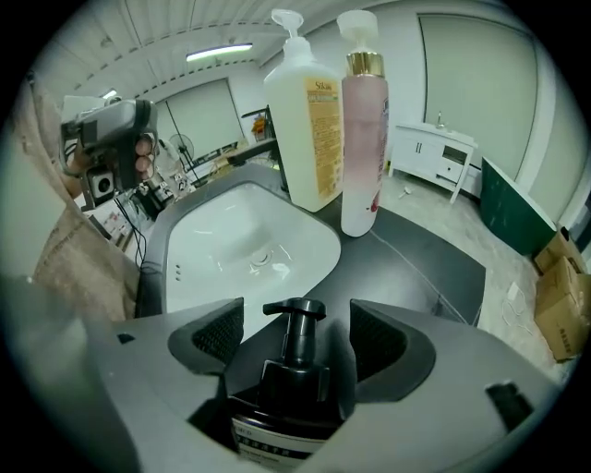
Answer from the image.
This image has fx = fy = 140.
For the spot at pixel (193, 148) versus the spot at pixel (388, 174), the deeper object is the spot at pixel (193, 148).
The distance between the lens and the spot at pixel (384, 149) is 0.11 m.
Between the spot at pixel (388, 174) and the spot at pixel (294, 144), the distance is 2.29 m.
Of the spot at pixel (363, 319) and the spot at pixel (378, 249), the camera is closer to the spot at pixel (363, 319).
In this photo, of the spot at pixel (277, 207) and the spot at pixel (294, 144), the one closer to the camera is the spot at pixel (294, 144).
